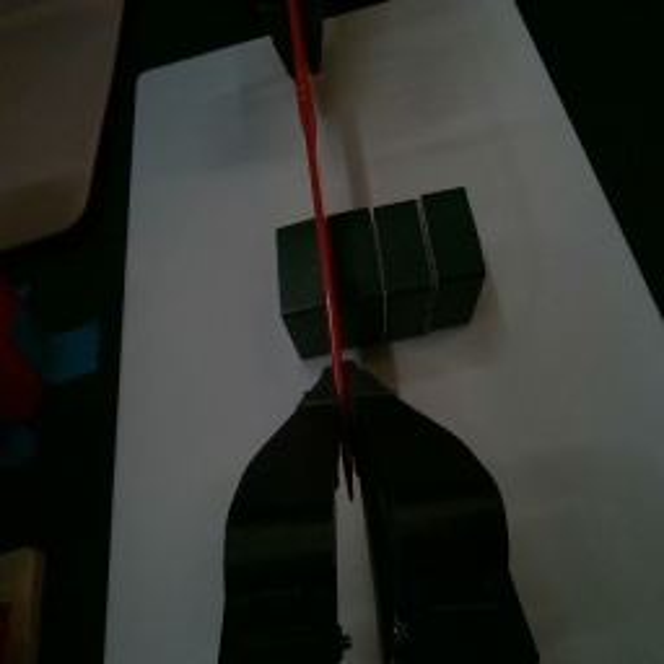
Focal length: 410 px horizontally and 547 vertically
[request] The white board at pixel (208, 286) — depth?
[reply] 22.9 cm.
[request] Which lies at the greater depth: the sushi roll at pixel (392, 271) or the spot at (258, 346)?
[reply] It's the spot at (258, 346).
[request] Can you see whether the spot at (211, 616) or the spot at (507, 141) is farther from the camera?
[reply] the spot at (507, 141)
